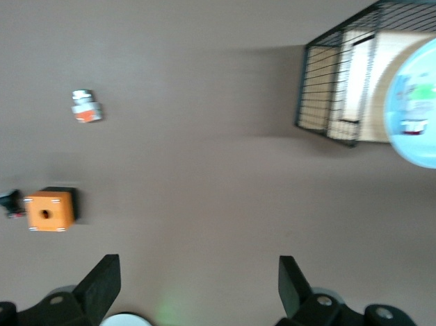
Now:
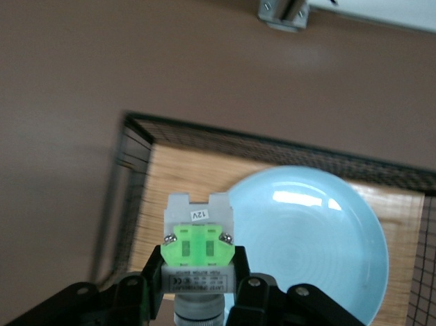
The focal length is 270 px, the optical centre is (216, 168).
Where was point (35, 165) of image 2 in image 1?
[202, 70]
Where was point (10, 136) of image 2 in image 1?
[180, 49]
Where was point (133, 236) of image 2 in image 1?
[333, 98]
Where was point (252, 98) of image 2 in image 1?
out of view
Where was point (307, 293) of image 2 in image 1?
on the gripper
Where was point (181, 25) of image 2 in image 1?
out of view
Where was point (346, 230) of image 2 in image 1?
out of view
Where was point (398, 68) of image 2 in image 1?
out of view
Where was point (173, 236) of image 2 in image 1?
moved
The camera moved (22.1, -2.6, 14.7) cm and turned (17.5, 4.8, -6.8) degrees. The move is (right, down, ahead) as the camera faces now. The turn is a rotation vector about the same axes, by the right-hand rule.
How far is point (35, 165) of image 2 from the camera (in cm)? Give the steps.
Same point in image 1: (202, 70)
Lens distortion: small
Without the rotation = (202, 70) rotated by (-17.5, -4.8, 6.8) degrees = (187, 154)
Disparity in x = 187 - 35 = 152 px
Pixels from centre = 187 - 216 = -29 px
Depth = (focal length * move right - pixels from centre * move ahead) / disparity = (270 * 22.1 - (-29) * 14.7) / 152 = (5967 - (-426.3)) / 152 = 6393.3 / 152 = 42.1 cm
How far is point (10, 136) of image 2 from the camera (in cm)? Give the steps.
Same point in image 1: (180, 49)
Lens distortion: small
Without the rotation = (180, 49) rotated by (-17.5, -4.8, 6.8) degrees = (169, 133)
Disparity in x = 169 - 10 = 159 px
Pixels from centre = 169 - 216 = -47 px
Depth = (focal length * move right - pixels from centre * move ahead) / disparity = (270 * 22.1 - (-47) * 14.7) / 159 = (5967 - (-690.9)) / 159 = 6657.9 / 159 = 41.9 cm
